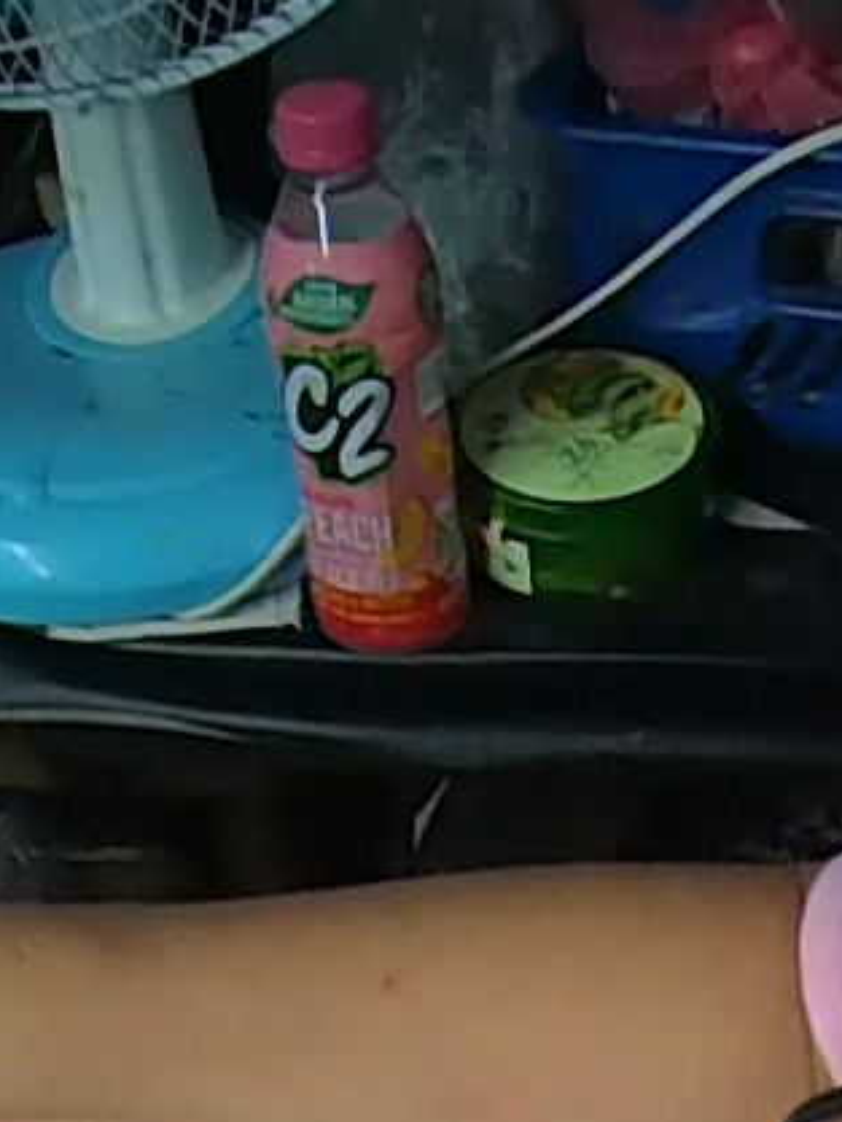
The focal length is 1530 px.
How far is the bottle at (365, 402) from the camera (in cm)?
54.0
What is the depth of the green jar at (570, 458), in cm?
61.2
